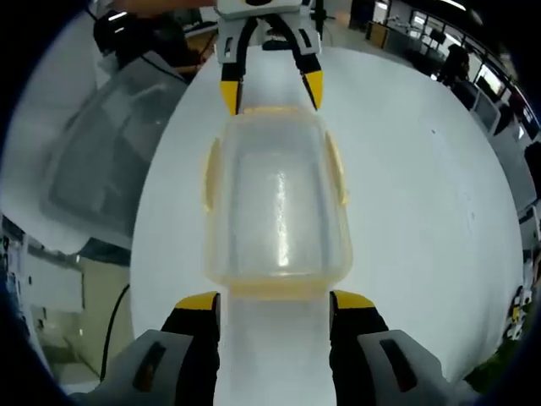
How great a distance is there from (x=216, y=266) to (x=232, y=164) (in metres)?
0.136

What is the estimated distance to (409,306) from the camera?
153 millimetres

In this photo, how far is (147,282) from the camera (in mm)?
181

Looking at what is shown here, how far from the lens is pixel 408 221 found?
7.70 inches

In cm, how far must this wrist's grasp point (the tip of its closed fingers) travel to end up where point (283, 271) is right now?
4.6

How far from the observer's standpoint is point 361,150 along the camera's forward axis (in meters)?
0.241

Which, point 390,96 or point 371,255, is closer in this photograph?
point 371,255

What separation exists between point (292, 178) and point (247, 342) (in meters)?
0.208

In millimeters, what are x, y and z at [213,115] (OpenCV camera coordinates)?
(-111, -173, 289)

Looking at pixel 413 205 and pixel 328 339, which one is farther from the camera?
pixel 413 205

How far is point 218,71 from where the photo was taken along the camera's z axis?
0.376 meters

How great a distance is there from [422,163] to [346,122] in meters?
0.161

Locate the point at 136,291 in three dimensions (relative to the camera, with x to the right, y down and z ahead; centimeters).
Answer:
(-19.1, 11.6, 17.6)

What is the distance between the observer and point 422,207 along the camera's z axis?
0.660 feet

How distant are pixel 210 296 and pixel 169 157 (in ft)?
0.828

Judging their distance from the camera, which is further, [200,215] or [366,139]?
[366,139]

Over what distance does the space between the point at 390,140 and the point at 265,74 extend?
1.042 ft

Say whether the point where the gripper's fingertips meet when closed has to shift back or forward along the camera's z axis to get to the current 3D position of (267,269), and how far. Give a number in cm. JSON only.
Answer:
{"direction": "forward", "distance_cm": 4.5}

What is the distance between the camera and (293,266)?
0.177 m

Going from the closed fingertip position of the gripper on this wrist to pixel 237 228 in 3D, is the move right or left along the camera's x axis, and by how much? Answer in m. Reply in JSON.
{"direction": "left", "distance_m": 0.051}

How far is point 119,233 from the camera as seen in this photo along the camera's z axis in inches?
7.23

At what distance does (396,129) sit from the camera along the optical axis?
261 millimetres

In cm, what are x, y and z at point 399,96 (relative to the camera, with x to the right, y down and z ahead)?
(33.6, -30.0, 31.6)

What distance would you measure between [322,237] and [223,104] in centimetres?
30.2

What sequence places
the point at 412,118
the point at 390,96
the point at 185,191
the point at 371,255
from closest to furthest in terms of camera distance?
the point at 371,255 → the point at 185,191 → the point at 412,118 → the point at 390,96

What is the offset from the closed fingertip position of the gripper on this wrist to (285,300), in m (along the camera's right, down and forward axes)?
(0.002, 0.043, 0.045)

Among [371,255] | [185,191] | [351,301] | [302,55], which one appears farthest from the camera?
[185,191]
